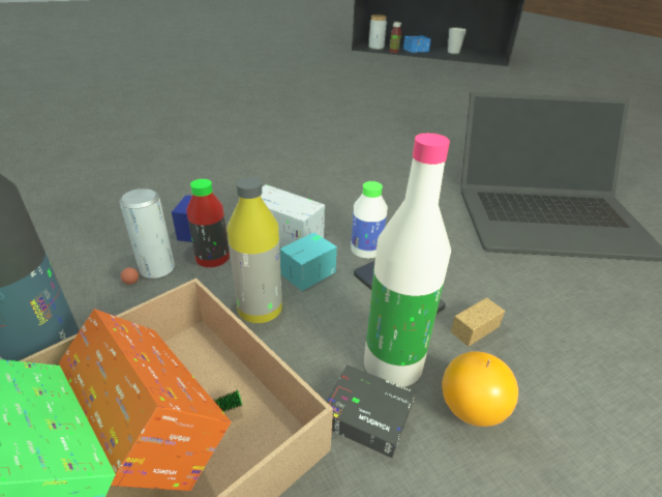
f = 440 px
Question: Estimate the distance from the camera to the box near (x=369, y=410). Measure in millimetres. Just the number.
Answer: 477

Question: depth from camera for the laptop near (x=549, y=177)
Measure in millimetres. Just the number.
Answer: 925

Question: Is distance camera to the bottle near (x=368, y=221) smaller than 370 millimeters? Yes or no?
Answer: No

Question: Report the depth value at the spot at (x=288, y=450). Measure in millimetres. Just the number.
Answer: 397

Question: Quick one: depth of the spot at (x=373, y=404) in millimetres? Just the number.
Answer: 484

